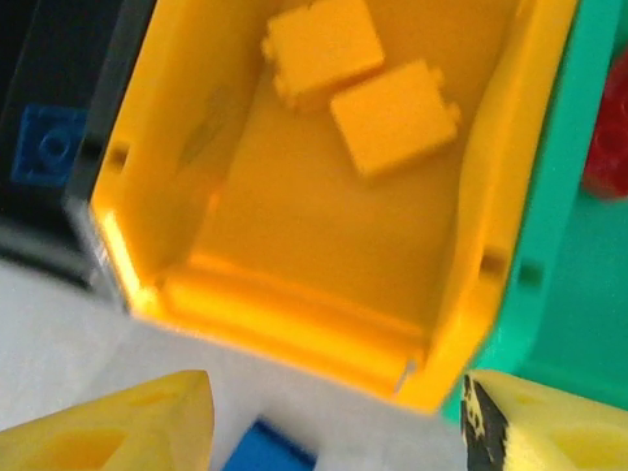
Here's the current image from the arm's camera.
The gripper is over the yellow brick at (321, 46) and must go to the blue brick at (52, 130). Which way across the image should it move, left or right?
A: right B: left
B
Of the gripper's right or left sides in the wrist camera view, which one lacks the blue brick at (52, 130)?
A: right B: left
A
